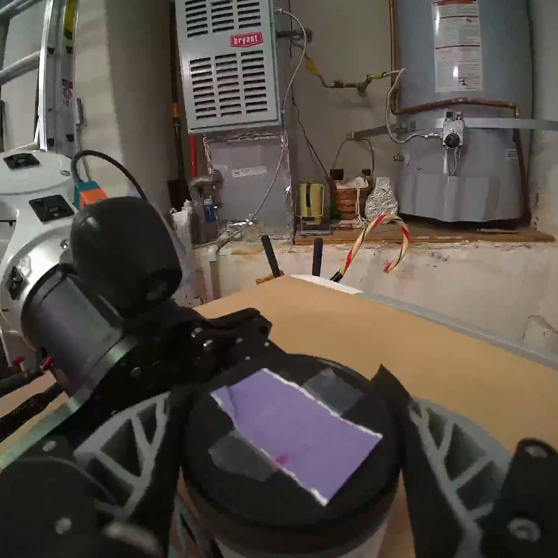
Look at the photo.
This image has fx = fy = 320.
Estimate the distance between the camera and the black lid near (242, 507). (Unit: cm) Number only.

7.3

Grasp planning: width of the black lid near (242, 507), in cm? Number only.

6.1

